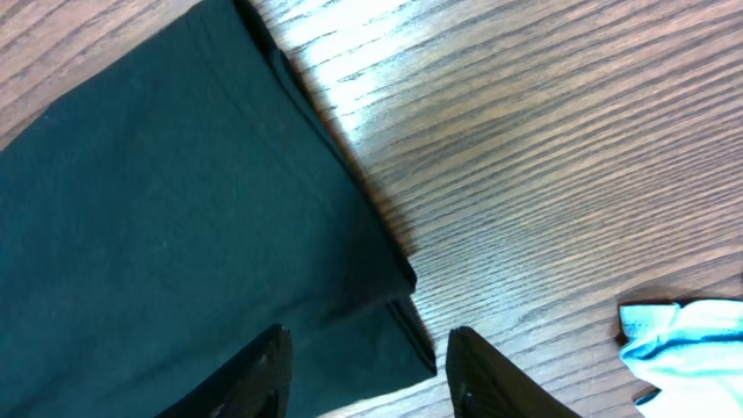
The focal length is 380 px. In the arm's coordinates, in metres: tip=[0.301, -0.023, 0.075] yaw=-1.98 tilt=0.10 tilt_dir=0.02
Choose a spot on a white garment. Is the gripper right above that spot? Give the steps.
White garment: pixel (682, 353)
Spot straight below the gripper: (376, 224)
Error right in the picture ≈ 0.141 m
Error up in the picture ≈ -0.057 m
Picture right, in the arm's axes = (cos(yaw), sin(yaw)) = (cos(-1.98), sin(-1.98)) = (-0.398, -0.917)
Picture up, in the arm's axes = (-sin(yaw), cos(yaw)) = (0.917, -0.398)
Move = error right · picture right + error up · picture up = 0.141 · (-0.398, -0.917) + (-0.057) · (0.917, -0.398) = (-0.108, -0.107) m
Goal = tip + move = (0.301, -0.023) + (-0.108, -0.107) = (0.193, -0.130) m
Length of the move = √((-0.108)² + (-0.107)²) = 0.152 m
Lined up (within 0.02 m)? 0.152 ≥ 0.02, so no
